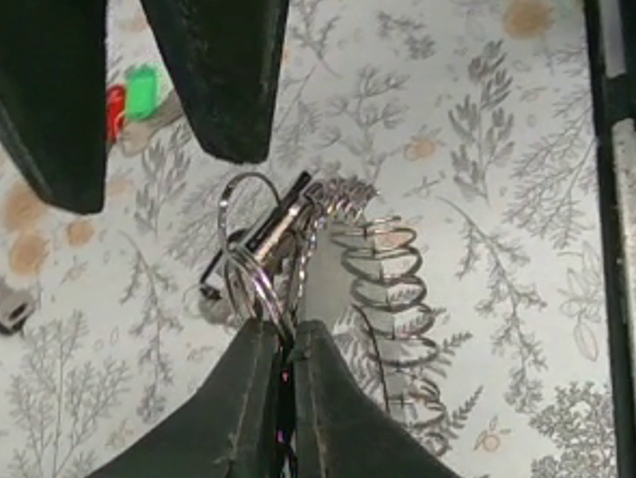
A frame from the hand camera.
farther from lens, the surface at column 225, row 442 or the surface at column 205, row 41 ... surface at column 205, row 41
viewer distance to the surface at column 427, row 173 (centimeters) ... 48.3
larger camera distance the surface at column 238, row 7 or the surface at column 475, row 252 ... surface at column 475, row 252
the surface at column 492, row 324 camera range (centimeters) ... 43.1
lens-to-surface at column 421, row 102 distance (centimeters) ... 50.6
line length the surface at column 205, row 41 to the surface at column 225, row 442 (centimeters) ... 6.1
